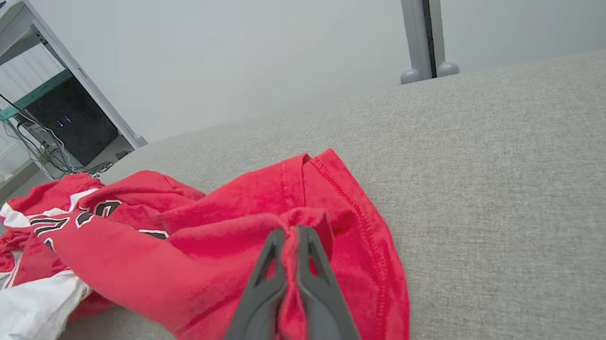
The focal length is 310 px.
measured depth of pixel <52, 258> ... 0.237m
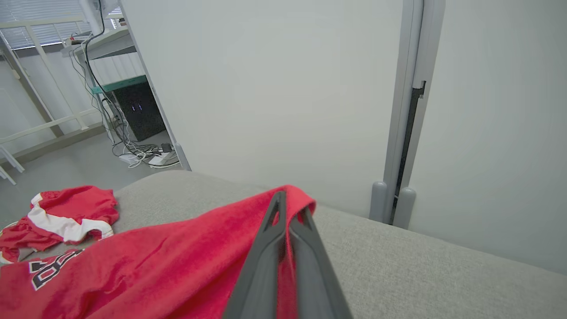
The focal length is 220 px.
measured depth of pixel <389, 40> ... 0.425m
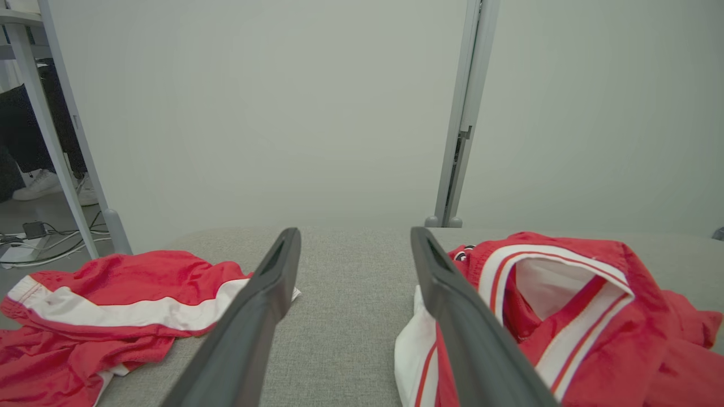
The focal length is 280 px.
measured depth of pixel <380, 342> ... 0.243m
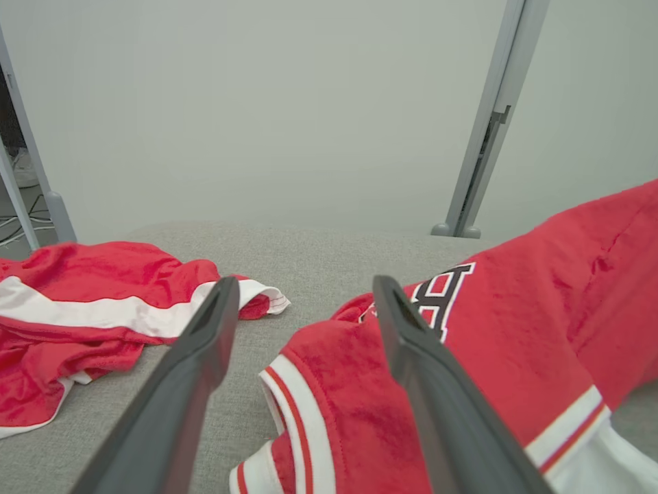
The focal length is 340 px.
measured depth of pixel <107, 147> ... 0.724m
